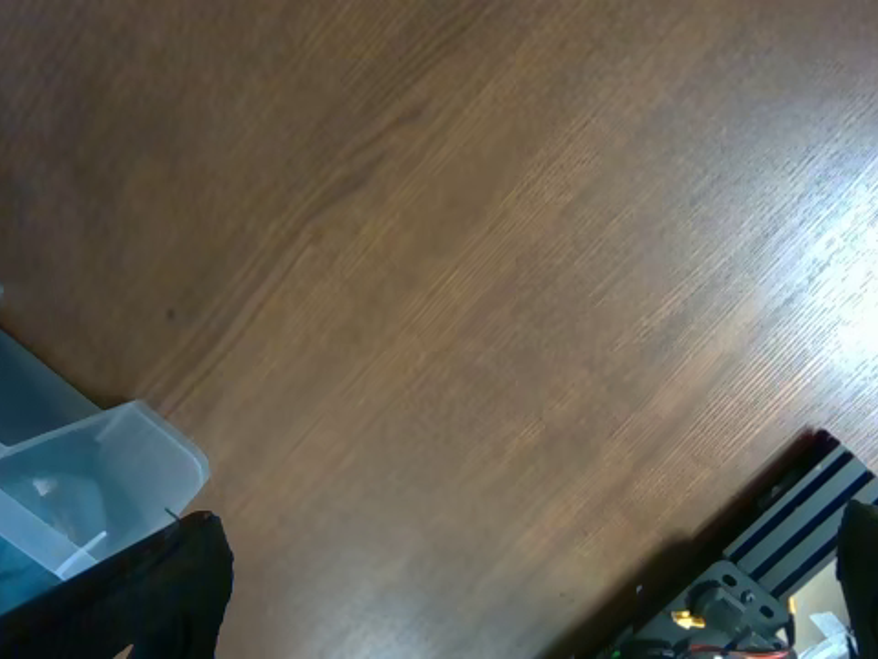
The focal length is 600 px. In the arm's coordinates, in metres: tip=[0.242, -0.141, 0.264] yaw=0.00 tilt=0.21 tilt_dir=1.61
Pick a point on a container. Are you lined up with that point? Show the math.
Container: pixel (105, 460)
Spot straight below the gripper: (517, 288)
Offset right in the picture ≈ -0.251 m
Offset up in the picture ≈ -0.105 m
Picture right, in the arm's axes = (cos(yaw), sin(yaw)) = (cos(0.00), sin(0.00)) = (1.000, 0.000)
Picture up, in the arm's axes = (-sin(yaw), cos(yaw)) = (0.000, 1.000)
Move = offset right × picture right + offset up × picture up = -0.251 × (1.000, 0.000) + (-0.105) × (0.000, 1.000) = (-0.251, -0.105) m
New position = tip + move = (0.242, -0.141) + (-0.251, -0.105) = (-0.009, -0.246) m
Length of the move = √((-0.251)² + (-0.105)²) = 0.272 m
Lined up (within 0.02 m)? 0.272 ≥ 0.02, so no
